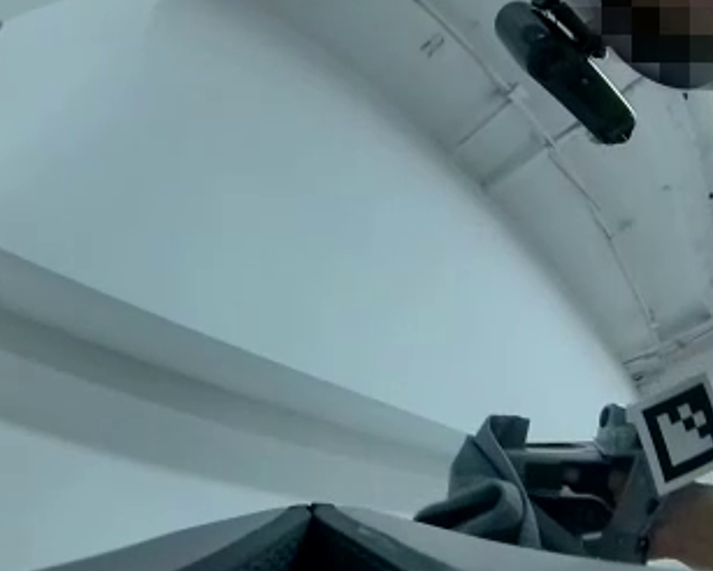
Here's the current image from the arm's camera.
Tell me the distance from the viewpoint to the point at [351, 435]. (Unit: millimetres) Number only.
659
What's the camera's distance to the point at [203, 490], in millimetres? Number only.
418
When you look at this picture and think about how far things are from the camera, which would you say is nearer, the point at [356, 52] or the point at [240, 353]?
point at [240, 353]
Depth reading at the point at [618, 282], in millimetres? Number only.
2612
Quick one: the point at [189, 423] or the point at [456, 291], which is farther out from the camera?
point at [456, 291]
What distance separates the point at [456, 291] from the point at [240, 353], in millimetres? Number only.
690
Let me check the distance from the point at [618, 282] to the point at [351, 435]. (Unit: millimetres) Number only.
2921
